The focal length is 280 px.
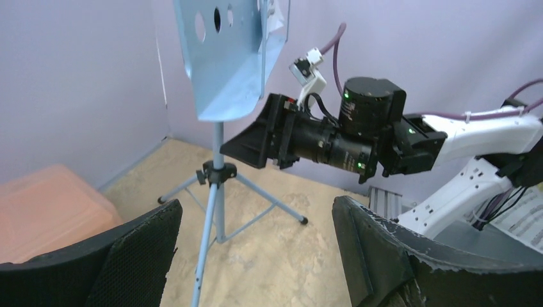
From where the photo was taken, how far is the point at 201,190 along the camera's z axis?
791 mm

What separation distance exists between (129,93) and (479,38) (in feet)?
2.87

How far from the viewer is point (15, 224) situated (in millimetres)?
402

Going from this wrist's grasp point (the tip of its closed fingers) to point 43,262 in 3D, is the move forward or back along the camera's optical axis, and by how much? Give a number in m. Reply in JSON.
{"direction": "back", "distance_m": 0.078}

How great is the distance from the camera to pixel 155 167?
0.85m

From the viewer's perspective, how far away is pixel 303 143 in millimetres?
355

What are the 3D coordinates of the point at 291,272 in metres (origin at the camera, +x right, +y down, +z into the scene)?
(0.034, 0.260, 0.614)

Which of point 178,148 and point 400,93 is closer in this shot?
point 400,93

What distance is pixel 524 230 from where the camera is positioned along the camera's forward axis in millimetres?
720

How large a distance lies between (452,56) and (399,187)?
395 mm

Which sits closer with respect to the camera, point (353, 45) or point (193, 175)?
point (353, 45)

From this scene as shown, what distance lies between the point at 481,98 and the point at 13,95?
38.60 inches

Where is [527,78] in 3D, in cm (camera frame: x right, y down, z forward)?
(53.6, -16.4, 58.0)

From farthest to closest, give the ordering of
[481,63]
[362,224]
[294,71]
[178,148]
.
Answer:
[178,148] → [481,63] → [294,71] → [362,224]

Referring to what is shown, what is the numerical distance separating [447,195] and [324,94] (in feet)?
1.28

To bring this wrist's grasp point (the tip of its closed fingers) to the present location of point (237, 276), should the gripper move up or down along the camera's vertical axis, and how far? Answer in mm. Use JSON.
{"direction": "down", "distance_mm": 236}

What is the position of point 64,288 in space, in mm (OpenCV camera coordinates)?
(-48, 30, 62)

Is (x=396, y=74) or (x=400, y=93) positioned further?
(x=396, y=74)

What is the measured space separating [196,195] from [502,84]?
0.79 meters

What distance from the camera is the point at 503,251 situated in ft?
2.31

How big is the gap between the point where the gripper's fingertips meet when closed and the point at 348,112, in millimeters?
198

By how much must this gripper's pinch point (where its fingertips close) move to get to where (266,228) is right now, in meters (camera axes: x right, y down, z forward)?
(-0.017, 0.161, 0.559)

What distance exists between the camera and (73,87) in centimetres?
62.5

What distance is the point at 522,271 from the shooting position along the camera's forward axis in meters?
0.04

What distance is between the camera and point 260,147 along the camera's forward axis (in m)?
0.37

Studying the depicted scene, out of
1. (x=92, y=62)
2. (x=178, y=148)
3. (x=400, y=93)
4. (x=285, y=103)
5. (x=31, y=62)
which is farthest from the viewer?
(x=178, y=148)

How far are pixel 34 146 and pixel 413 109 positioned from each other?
87.2cm
